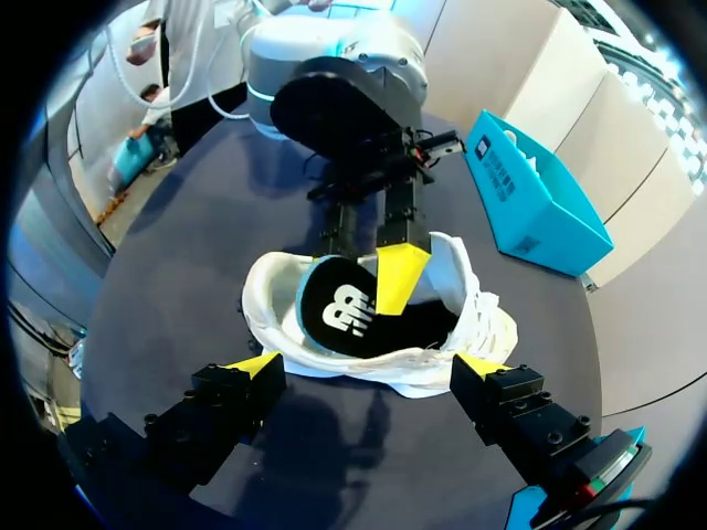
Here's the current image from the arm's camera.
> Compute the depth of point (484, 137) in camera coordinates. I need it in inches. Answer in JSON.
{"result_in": 16.9}
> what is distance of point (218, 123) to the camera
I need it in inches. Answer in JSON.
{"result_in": 15.9}
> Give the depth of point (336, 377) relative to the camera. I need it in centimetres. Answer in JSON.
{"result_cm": 21.7}
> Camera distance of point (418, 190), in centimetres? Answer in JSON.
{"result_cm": 13.6}
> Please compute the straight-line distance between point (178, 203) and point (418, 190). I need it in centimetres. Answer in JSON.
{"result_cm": 36.8}
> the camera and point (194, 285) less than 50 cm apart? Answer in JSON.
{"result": true}
